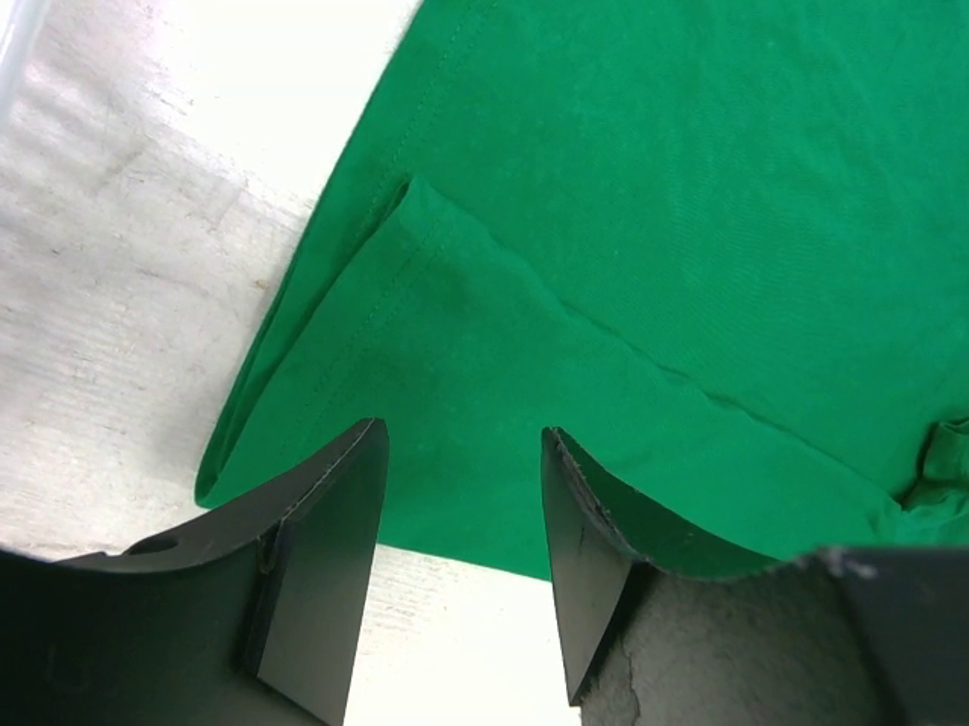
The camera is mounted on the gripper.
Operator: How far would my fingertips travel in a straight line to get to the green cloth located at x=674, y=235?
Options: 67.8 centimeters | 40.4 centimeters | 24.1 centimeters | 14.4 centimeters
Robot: 14.4 centimeters
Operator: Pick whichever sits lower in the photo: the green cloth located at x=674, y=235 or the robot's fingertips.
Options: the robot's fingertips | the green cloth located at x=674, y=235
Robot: the robot's fingertips
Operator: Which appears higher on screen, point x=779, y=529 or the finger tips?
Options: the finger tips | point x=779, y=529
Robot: the finger tips
